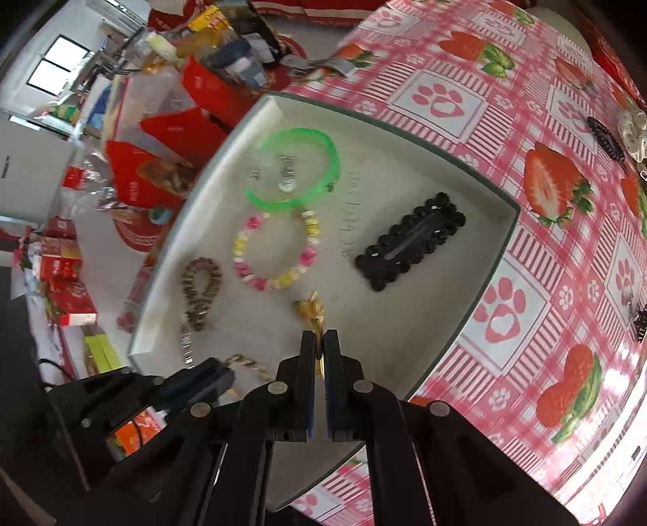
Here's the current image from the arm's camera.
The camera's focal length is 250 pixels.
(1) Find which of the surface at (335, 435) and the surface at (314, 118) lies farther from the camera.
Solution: The surface at (314, 118)
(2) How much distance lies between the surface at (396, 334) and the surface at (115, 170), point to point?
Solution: About 0.462 meters
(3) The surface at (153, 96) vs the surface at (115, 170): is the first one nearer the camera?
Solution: No
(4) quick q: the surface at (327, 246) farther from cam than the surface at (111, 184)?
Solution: No
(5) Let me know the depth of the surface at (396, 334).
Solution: About 0.155 meters
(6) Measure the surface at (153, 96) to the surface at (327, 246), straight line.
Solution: About 0.628 meters
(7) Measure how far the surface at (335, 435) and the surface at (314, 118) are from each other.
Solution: About 0.205 meters
